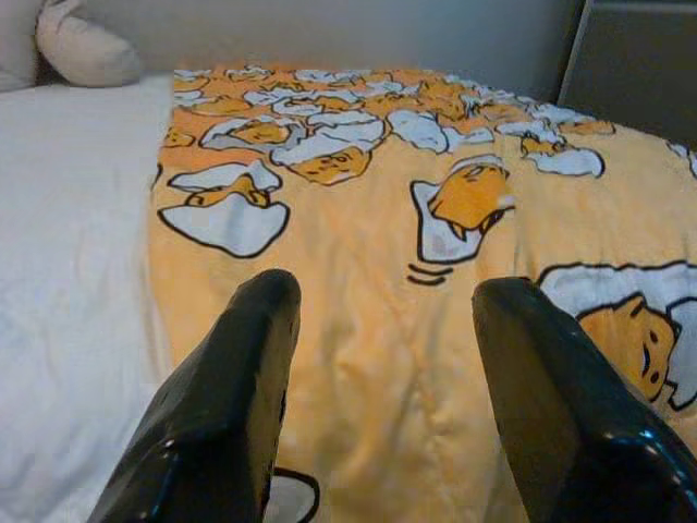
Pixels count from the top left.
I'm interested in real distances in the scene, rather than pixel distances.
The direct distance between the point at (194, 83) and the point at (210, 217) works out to 0.77 m.
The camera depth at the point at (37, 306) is 0.37 m.
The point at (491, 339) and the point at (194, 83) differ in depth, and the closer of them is the point at (491, 339).
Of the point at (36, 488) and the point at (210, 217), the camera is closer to the point at (36, 488).
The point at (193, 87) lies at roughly 1.05 m from the camera.
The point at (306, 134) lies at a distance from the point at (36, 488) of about 0.61 m.
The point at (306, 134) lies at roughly 0.75 m from the camera.
